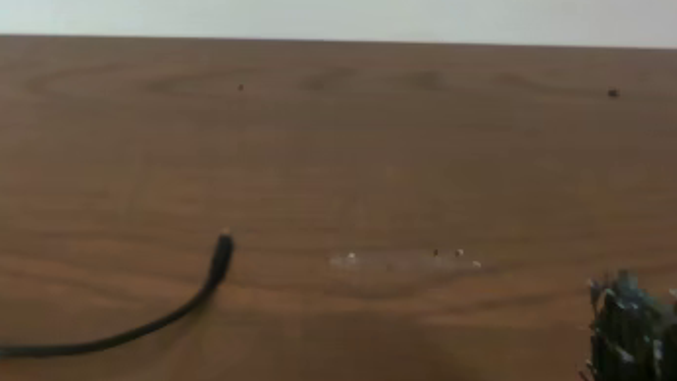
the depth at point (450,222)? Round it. Around 39 centimeters
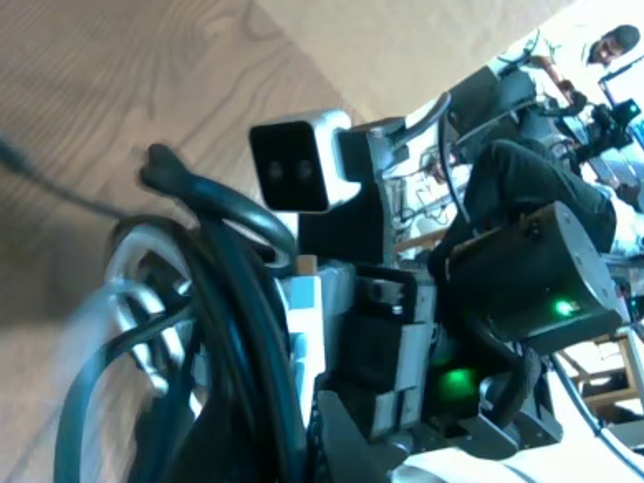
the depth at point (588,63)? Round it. Around 343 centimeters
